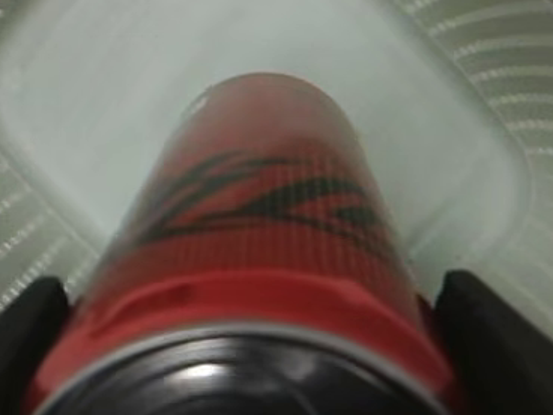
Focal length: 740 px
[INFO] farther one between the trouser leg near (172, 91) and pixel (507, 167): no trouser leg visible
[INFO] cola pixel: (260, 227)
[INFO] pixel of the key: key not visible
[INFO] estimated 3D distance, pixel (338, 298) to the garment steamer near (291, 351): garment steamer not visible
